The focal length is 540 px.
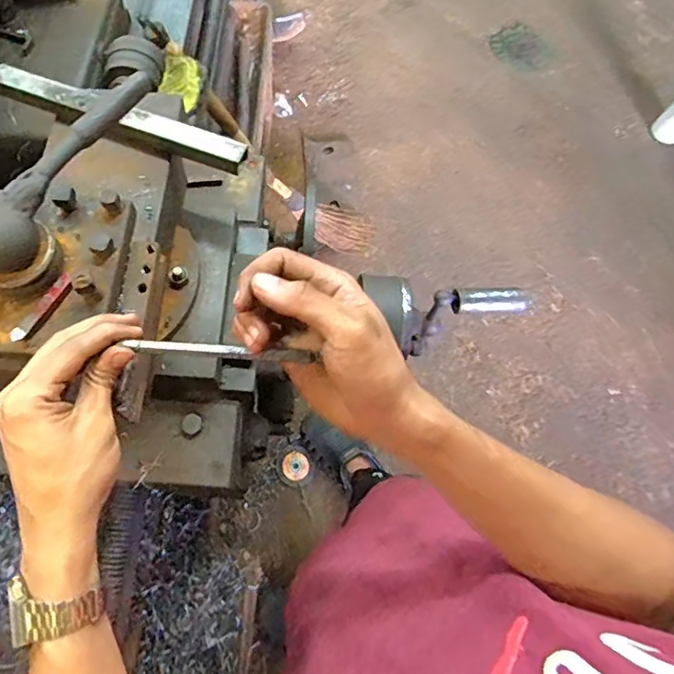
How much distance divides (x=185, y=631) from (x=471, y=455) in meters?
0.79

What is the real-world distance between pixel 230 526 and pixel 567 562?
43.86 inches

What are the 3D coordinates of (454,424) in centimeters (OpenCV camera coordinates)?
(6.7, 4.9, 33.2)

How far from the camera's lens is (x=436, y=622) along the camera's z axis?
1.266 feet

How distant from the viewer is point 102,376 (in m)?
0.33

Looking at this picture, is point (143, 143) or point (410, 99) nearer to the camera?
point (143, 143)

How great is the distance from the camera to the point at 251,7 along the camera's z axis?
1.42m

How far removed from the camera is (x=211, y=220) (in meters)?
0.60

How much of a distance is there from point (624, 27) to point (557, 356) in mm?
1463

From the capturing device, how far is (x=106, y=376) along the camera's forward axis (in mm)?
329

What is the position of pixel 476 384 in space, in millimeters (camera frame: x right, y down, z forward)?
(375, 121, 1556)

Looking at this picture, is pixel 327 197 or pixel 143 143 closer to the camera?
pixel 143 143

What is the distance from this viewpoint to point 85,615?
30.4 cm

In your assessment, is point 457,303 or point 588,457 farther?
point 588,457

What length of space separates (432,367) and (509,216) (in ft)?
1.98

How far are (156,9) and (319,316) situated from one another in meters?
0.87

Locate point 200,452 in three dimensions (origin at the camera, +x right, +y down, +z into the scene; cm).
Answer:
(-15.1, 12.4, 59.3)

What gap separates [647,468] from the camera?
5.052 ft

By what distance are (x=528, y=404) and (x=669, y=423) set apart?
0.37m

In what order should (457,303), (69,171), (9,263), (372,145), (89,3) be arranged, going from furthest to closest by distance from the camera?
(372,145), (89,3), (457,303), (69,171), (9,263)

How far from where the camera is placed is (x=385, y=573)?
502 millimetres

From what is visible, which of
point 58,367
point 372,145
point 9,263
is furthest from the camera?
point 372,145

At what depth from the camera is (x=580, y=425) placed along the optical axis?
5.105ft
